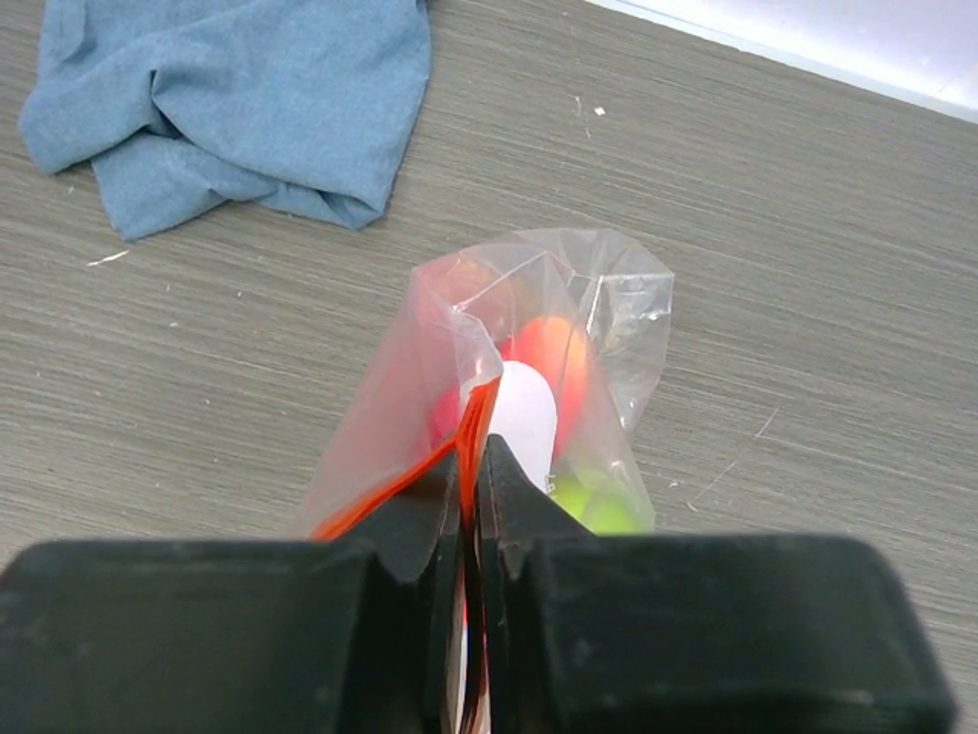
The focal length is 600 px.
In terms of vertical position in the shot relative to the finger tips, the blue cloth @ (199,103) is further up.
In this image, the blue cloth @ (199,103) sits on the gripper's left.
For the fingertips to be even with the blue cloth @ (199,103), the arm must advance 27.6 cm.
